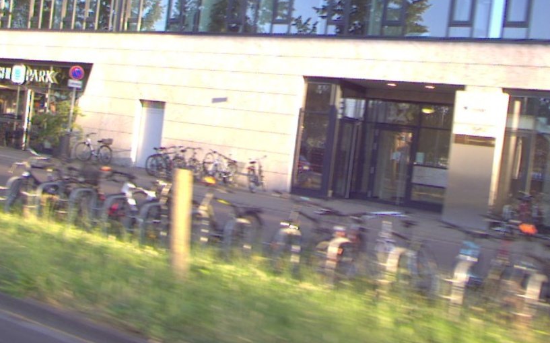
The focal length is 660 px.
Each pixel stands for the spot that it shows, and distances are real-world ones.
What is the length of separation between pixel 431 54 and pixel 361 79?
7.18ft

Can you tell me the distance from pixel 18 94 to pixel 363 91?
15.2 metres

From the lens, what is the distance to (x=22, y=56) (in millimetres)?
27976

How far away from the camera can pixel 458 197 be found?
17446 mm

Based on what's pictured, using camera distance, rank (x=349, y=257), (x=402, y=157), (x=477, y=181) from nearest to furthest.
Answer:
(x=349, y=257), (x=477, y=181), (x=402, y=157)

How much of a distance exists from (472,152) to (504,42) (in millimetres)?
3113

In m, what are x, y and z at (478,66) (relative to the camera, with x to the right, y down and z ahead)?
(5.52, -2.74, 18.01)

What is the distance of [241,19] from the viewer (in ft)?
73.2

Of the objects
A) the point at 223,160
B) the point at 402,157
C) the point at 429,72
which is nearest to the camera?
the point at 429,72

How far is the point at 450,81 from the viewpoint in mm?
18386

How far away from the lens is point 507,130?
18253mm

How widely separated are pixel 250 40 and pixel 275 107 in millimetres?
2386

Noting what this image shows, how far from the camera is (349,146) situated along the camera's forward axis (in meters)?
22.0

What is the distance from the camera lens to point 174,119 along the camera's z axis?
2348cm

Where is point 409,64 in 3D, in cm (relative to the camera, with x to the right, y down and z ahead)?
(386, -295, 1901)

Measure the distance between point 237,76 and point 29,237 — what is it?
582 inches

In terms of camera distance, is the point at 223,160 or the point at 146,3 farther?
the point at 146,3

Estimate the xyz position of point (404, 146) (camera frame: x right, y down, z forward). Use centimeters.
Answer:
(496, -92, 2550)

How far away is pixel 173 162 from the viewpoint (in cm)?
2224

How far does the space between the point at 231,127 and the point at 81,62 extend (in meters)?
7.79

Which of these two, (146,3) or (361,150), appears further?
(146,3)

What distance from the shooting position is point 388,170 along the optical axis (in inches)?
964

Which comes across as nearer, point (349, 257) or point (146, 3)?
point (349, 257)
